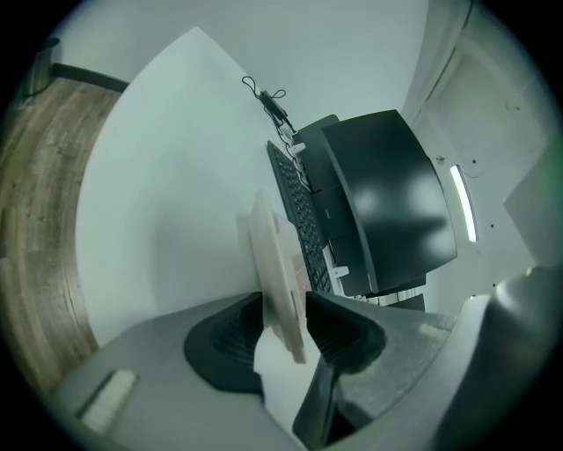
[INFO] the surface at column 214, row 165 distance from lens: 4.0in
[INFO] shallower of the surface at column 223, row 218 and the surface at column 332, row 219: the surface at column 223, row 218
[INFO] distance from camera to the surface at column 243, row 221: 4.6in
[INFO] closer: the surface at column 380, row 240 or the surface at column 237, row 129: the surface at column 237, row 129
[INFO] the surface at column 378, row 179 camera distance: 12.0in
